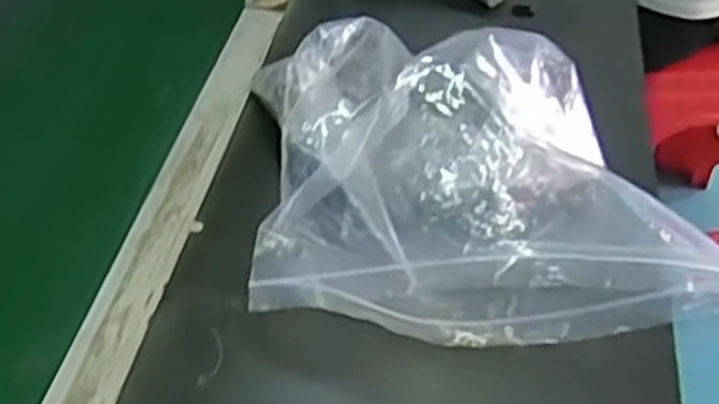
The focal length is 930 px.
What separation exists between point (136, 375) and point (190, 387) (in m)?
0.032

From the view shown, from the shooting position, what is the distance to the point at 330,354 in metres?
0.515

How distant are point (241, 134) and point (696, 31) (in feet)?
2.839

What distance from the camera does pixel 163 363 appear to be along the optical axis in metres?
0.516

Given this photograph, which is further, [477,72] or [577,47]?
[577,47]

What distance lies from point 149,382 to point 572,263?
236 millimetres

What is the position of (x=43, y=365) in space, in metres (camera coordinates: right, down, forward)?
(-0.188, 0.097, 0.549)

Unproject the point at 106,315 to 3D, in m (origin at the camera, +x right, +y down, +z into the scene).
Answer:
(-0.148, 0.066, 0.540)

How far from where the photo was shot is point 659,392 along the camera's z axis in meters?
0.501

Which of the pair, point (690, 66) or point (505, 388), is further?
point (690, 66)

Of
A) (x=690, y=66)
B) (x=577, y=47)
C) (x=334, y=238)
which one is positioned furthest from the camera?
(x=690, y=66)

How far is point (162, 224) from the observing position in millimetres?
599

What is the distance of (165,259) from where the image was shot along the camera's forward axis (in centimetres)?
57.4

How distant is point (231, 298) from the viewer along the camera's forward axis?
54.9 centimetres

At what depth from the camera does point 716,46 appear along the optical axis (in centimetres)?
137.4

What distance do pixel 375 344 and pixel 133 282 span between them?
15.4 centimetres

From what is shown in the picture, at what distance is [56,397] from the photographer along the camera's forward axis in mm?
502

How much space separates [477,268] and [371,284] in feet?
0.210

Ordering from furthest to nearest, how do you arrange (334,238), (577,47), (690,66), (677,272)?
(690,66)
(577,47)
(334,238)
(677,272)

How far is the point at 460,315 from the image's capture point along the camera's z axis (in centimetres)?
54.2

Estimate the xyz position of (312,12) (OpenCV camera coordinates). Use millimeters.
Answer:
(-45, -181, 894)

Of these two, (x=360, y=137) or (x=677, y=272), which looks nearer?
(x=677, y=272)

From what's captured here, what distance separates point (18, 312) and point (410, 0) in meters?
0.493
